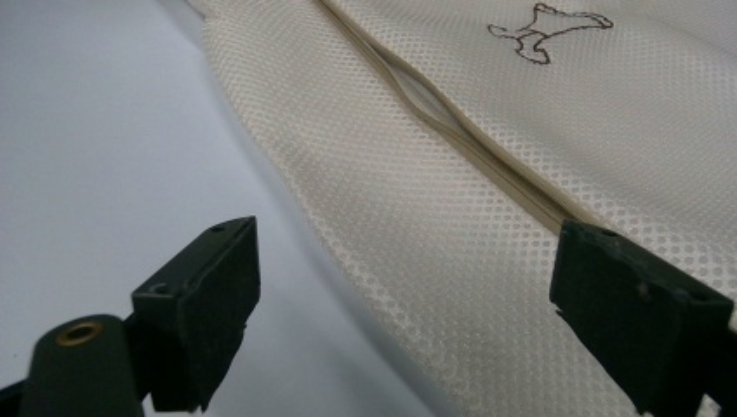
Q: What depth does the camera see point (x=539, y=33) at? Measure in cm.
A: ~23.0cm
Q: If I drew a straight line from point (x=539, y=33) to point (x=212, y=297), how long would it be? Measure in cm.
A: ~24.2cm
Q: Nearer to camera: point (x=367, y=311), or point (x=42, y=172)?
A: Point (x=367, y=311)
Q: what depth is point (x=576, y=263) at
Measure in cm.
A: ~8.3cm
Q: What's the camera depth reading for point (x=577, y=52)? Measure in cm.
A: ~22.1cm
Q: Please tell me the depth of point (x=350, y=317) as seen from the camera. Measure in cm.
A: ~13.7cm
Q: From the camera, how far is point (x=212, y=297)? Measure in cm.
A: ~7.0cm
